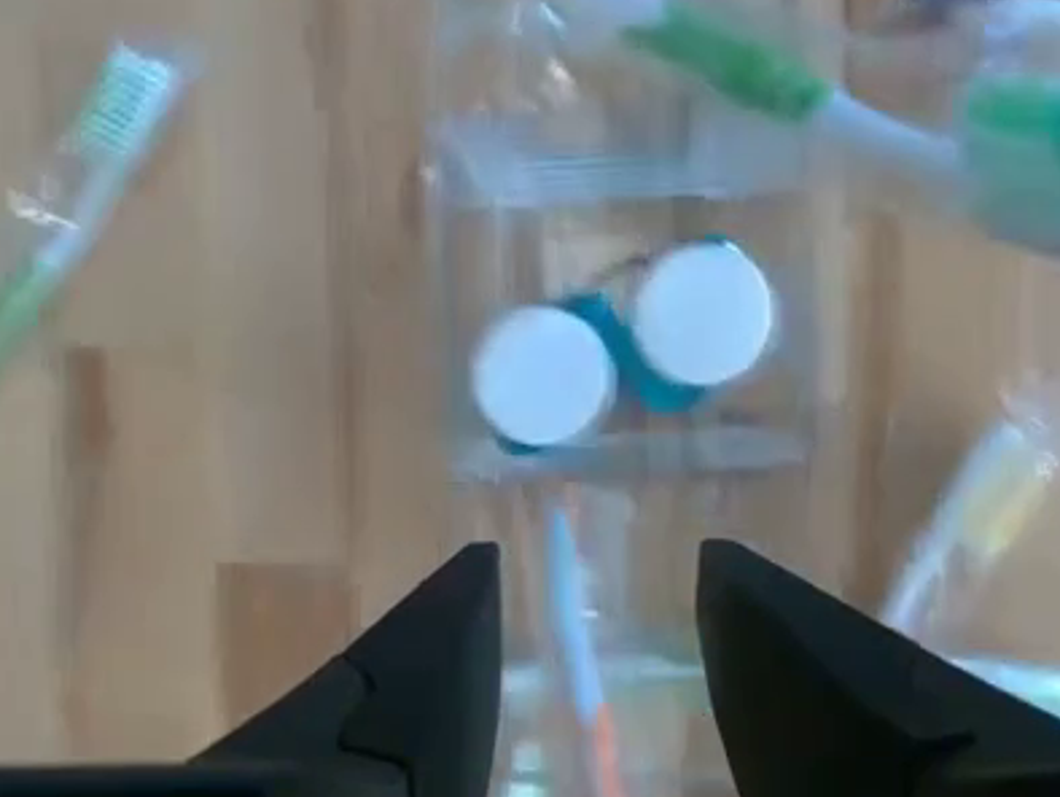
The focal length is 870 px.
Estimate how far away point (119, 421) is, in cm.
24.9
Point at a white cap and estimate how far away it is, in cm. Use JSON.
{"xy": [544, 378], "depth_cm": 13.9}
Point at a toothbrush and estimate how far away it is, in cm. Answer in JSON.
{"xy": [138, 90], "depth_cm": 23.4}
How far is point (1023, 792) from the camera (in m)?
0.05
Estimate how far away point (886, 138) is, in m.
0.22
